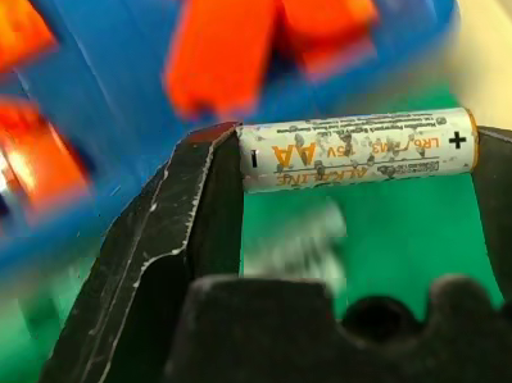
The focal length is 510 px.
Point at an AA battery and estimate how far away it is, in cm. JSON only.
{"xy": [358, 153], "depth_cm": 9.7}
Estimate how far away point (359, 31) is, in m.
0.18
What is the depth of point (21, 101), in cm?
17.7
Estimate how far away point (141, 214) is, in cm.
6.7
